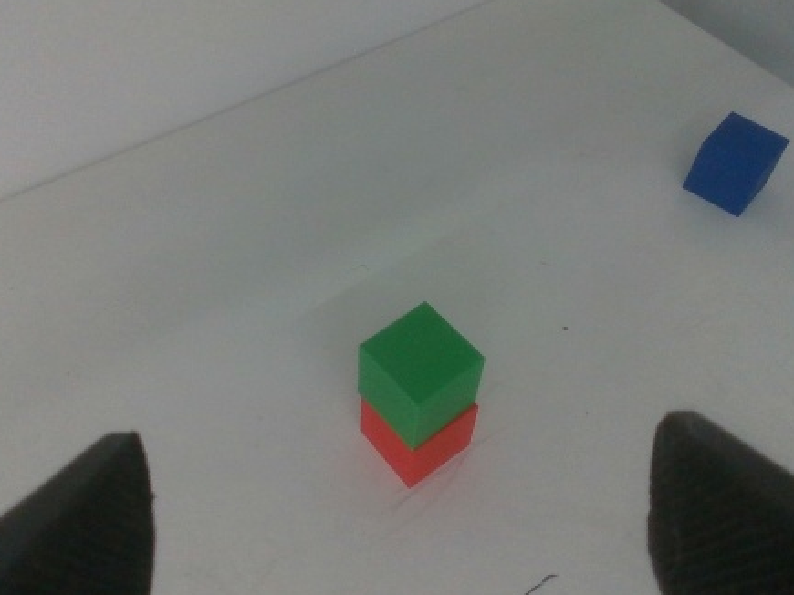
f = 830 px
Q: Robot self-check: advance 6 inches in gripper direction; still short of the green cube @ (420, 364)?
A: yes
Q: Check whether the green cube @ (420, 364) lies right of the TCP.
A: yes
